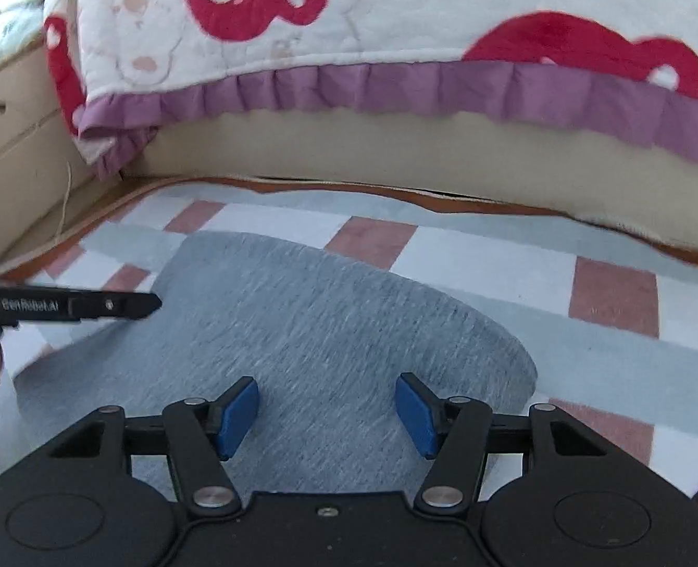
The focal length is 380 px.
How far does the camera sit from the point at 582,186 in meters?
0.273

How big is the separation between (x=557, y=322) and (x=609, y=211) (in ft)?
0.417

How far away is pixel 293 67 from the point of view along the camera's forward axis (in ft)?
1.092

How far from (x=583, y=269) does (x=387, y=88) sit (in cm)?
21.8

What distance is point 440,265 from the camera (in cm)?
29.8

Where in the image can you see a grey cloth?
[312, 332]

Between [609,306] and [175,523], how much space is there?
273 mm

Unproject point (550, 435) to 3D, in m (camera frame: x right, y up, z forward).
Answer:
(0.046, -0.034, 0.074)

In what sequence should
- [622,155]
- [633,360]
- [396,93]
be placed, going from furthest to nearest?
[396,93]
[622,155]
[633,360]

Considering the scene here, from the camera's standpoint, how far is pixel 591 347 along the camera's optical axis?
208 millimetres

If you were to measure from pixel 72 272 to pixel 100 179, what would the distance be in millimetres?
213

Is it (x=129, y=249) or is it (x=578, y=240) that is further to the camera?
(x=129, y=249)

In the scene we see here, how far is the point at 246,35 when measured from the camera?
0.327 meters

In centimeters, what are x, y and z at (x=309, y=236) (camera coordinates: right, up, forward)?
(-4.0, 4.8, 38.8)

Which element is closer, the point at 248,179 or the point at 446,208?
the point at 446,208

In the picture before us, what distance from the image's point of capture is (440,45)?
254mm

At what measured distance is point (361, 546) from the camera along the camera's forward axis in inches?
1.80

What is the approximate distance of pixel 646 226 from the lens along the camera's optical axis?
25.4 centimetres
